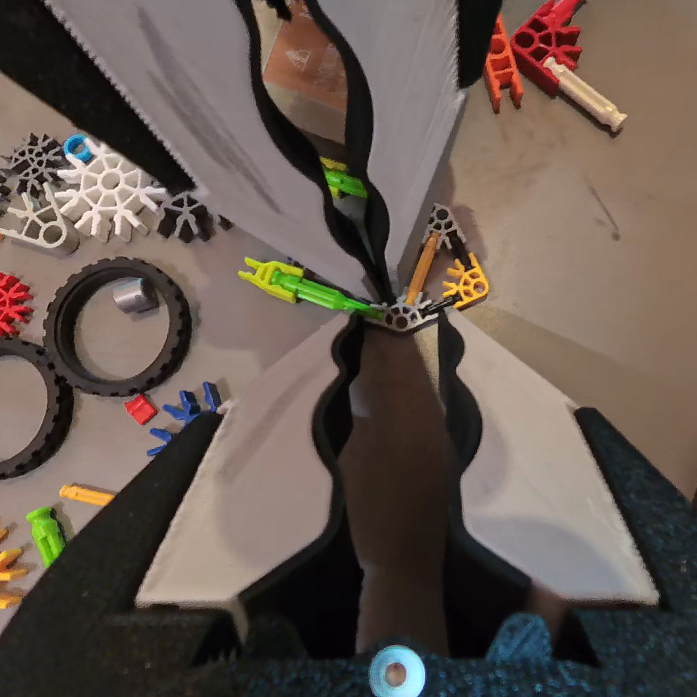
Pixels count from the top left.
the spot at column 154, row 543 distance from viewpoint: 7.2 cm
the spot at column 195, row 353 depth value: 16.2 cm
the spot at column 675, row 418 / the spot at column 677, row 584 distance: 9.4 cm
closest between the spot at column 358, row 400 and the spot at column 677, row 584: The spot at column 677, row 584
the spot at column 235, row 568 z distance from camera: 6.7 cm
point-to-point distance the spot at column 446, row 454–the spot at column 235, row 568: 8.8 cm
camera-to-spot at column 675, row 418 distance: 13.3 cm
